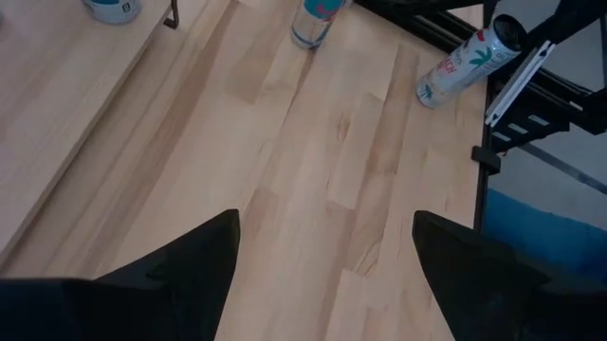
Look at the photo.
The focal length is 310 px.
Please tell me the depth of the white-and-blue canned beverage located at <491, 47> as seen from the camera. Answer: 38.5 centimetres.
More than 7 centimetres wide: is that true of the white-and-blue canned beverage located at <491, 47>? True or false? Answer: False.
